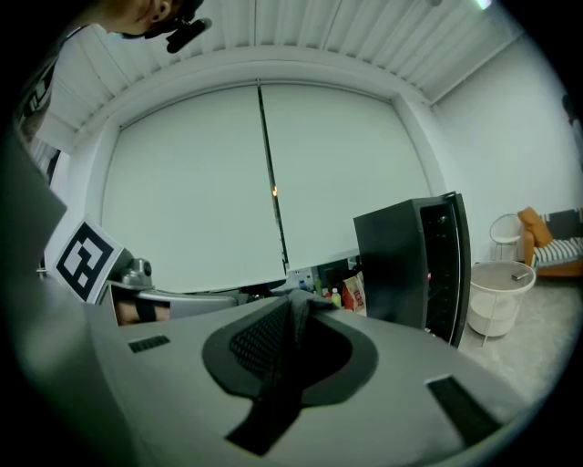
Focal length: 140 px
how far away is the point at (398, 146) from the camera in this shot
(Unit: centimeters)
roughly 111.1 centimeters
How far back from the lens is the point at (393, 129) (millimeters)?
roughly 1133 millimeters
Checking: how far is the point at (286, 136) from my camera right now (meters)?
roughly 0.930 meters
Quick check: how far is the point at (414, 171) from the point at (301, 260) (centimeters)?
roughly 150.9 centimeters
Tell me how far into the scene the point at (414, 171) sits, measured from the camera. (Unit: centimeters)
roughly 111.1 centimeters
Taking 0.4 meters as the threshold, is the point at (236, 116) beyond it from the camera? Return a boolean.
true
